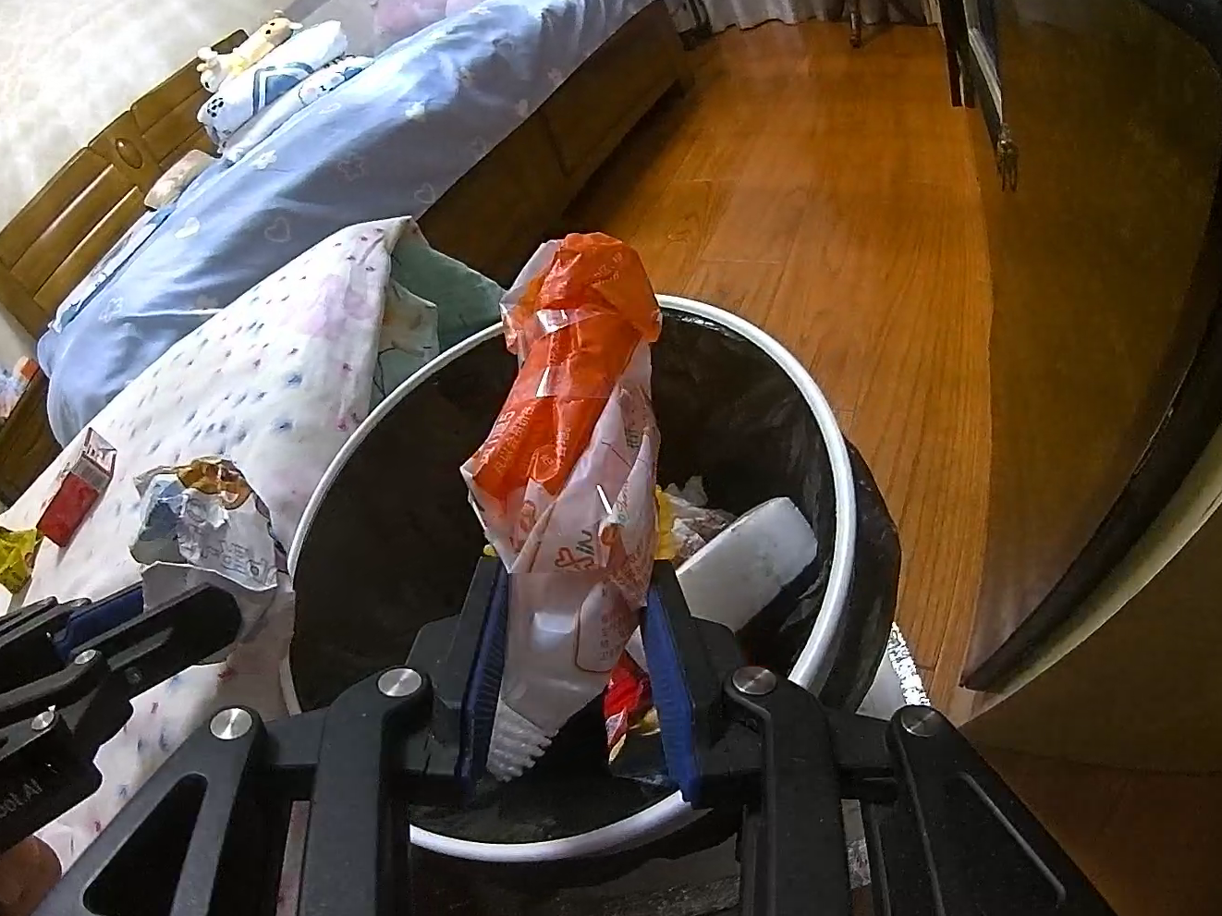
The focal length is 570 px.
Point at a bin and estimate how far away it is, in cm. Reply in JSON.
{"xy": [384, 550], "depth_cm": 23.7}
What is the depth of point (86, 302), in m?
1.455
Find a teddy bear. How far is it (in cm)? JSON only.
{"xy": [221, 66], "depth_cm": 134.7}
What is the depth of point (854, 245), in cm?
85.1
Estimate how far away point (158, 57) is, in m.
1.733
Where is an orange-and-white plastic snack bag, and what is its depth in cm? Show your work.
Position in the image: (559, 479)
Endpoints: (474, 504), (655, 507)
Size in the image = sqrt((655 - 474)^2 + (507 - 504)^2) = 181 px
True size: about 3.7 cm
Distance from the camera = focal length * true size / size in the image = 570 * 3.7 / 181 = 11.7 cm
